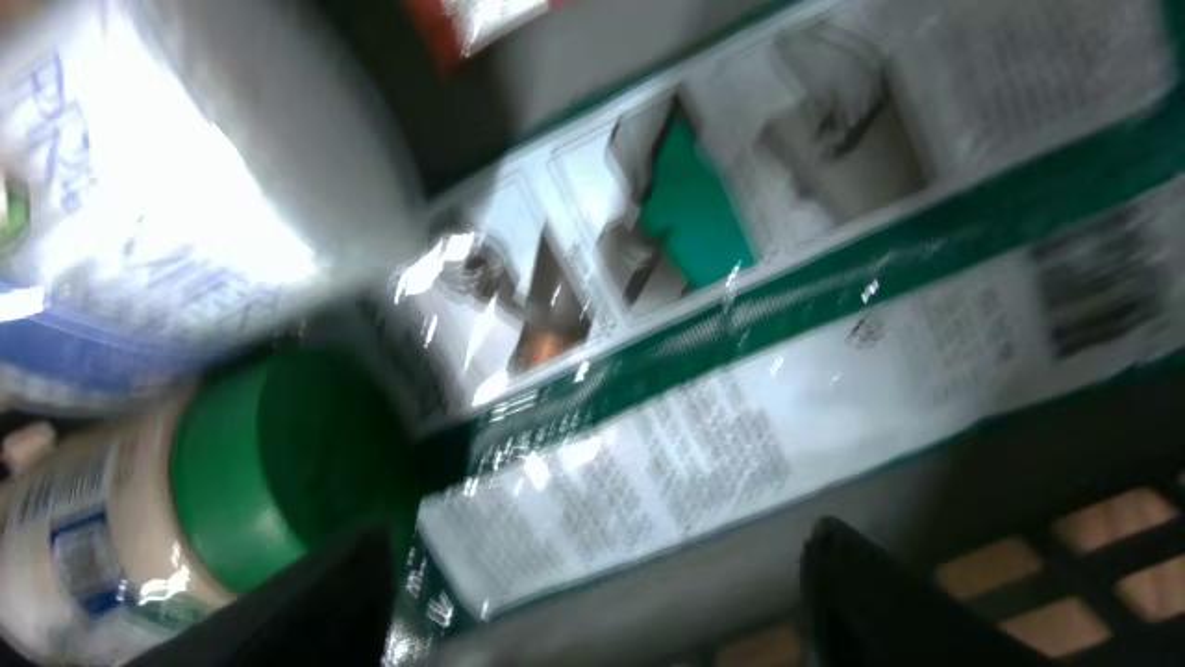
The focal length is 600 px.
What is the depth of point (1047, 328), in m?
0.164
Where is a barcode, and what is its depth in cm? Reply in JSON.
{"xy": [1100, 271], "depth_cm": 15.9}
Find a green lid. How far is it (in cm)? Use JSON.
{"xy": [289, 447], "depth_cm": 13.9}
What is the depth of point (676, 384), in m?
0.174
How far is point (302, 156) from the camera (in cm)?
11.4
